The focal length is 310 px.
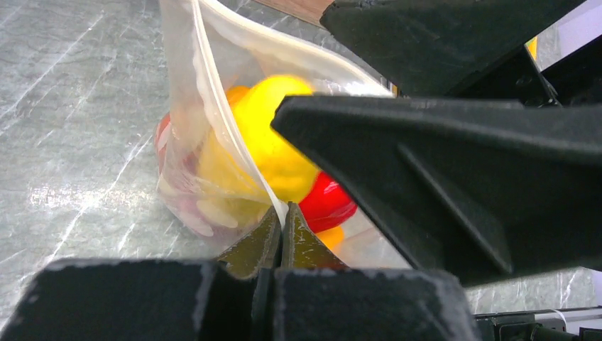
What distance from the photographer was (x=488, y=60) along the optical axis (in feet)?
0.447

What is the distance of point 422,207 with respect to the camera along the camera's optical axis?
0.096 metres

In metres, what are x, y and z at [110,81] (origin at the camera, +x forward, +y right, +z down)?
(0.309, -0.193, -0.093)

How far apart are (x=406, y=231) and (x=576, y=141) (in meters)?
0.050

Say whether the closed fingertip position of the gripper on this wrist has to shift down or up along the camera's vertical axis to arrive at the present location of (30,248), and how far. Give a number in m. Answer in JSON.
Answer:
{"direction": "down", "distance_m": 0.047}

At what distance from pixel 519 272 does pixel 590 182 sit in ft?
0.096

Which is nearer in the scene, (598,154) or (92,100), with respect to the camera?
(598,154)

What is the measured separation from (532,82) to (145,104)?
32.6cm

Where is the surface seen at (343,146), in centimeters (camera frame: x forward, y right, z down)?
(8.9, 1.2, -0.7)

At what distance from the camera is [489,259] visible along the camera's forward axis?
0.091 m

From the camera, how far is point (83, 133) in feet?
0.954

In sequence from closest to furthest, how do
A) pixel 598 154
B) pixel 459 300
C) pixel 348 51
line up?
pixel 459 300
pixel 598 154
pixel 348 51

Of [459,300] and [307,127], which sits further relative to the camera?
[307,127]

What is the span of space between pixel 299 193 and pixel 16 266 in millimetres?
254

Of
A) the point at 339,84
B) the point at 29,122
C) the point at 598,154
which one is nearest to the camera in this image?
the point at 598,154

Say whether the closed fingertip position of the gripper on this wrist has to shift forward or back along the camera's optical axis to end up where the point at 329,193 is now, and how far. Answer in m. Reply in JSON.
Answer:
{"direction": "forward", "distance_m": 0.068}

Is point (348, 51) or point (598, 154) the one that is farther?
point (348, 51)

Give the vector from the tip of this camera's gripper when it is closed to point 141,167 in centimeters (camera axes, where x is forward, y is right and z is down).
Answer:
(15.9, -15.4, -2.3)

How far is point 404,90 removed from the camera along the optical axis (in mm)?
157

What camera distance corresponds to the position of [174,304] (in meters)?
0.031

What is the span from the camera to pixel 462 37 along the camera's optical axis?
132mm

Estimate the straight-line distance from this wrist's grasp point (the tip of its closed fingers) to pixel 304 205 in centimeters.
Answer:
6.6

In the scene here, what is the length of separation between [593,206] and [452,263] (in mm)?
40

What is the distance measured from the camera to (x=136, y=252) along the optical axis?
29.4 centimetres

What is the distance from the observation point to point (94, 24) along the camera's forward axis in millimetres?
311

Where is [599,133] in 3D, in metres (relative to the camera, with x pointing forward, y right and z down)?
(0.063, 0.063, -0.008)
